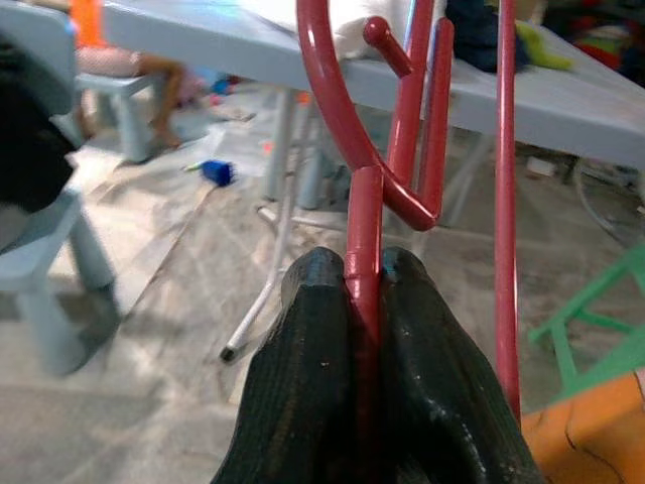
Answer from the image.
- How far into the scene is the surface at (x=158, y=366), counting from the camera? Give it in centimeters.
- Around 90.4 centimeters.
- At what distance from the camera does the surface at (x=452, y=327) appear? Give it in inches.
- 2.6 inches or so.
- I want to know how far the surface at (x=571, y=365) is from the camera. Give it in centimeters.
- Approximately 96.8 centimeters.
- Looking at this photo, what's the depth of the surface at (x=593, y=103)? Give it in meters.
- Looks like 0.467 meters.
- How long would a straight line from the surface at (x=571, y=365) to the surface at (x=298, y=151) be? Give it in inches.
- Just about 32.4 inches.
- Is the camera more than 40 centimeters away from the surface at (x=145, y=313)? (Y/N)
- Y
